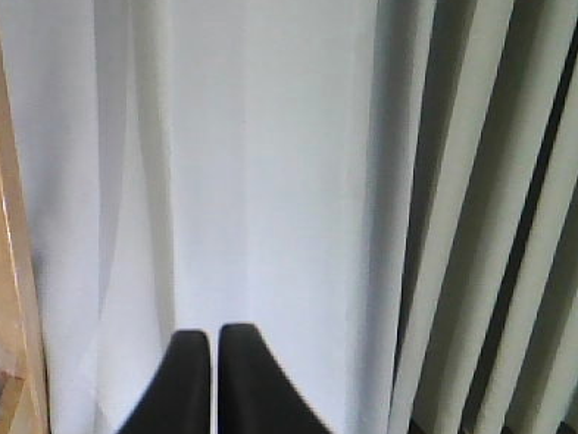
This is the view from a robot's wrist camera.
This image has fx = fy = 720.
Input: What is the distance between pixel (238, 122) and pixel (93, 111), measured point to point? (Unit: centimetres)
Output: 17.1 cm
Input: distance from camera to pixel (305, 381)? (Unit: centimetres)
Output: 96.2 cm
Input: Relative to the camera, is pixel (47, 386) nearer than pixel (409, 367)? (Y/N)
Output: Y
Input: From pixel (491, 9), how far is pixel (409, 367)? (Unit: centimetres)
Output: 54.5 cm
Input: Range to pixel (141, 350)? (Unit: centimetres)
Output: 90.9 cm
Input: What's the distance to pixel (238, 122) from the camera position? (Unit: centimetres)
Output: 82.5 cm
